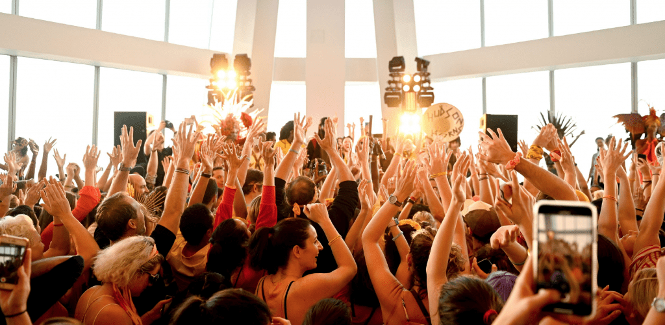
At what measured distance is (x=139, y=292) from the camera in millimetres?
1953

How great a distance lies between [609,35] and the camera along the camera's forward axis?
10062 millimetres

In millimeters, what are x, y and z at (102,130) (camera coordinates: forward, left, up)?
(10742, 4979, 704)

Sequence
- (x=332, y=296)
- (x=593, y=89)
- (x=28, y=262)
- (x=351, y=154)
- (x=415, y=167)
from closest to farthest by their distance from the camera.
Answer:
1. (x=28, y=262)
2. (x=332, y=296)
3. (x=415, y=167)
4. (x=351, y=154)
5. (x=593, y=89)

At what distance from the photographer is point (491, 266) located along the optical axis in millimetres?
2406

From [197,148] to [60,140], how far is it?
609 cm

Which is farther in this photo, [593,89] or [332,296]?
[593,89]

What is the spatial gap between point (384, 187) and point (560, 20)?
10.2 meters

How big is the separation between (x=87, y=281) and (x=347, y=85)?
1078 centimetres

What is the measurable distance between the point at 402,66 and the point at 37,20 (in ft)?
23.1

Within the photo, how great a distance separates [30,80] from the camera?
9867 millimetres

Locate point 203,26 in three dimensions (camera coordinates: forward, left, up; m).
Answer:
(12.19, 3.17, 3.36)

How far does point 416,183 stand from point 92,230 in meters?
2.36

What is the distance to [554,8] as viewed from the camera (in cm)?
1129

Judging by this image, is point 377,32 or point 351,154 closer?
point 351,154

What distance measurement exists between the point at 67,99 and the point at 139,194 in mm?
7695

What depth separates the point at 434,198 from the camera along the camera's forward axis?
2805 millimetres

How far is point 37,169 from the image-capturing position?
32.6ft

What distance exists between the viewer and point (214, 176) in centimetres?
425

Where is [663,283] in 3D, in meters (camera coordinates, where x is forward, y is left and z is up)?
(1.08, -0.72, -0.26)

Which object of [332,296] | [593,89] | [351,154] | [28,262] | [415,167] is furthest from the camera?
[593,89]

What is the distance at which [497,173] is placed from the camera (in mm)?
3018

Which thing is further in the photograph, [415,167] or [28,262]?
[415,167]
